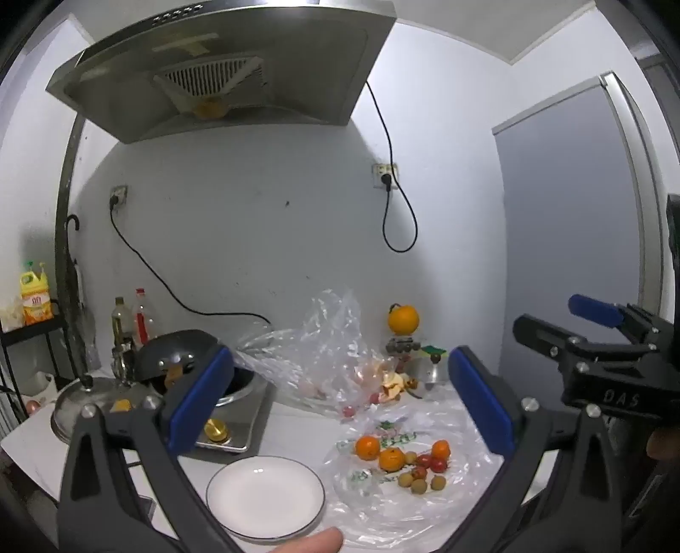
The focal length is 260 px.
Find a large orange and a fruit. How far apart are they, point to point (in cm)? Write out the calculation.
Large orange: pixel (402, 319), depth ≈ 74.5 cm
Fruit: pixel (393, 460), depth ≈ 34.3 cm
Difference in the image plane ≈ 20.0 cm
Depth difference = 74.5 - 34.3 = 40.2 cm
Total distance = sqrt(difference in the image plane^2 + depth difference^2) = sqrt(20.0^2 + 40.2^2) = 44.9 cm
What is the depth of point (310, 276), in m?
0.826
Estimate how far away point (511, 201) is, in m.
0.666
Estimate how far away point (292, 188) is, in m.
0.803
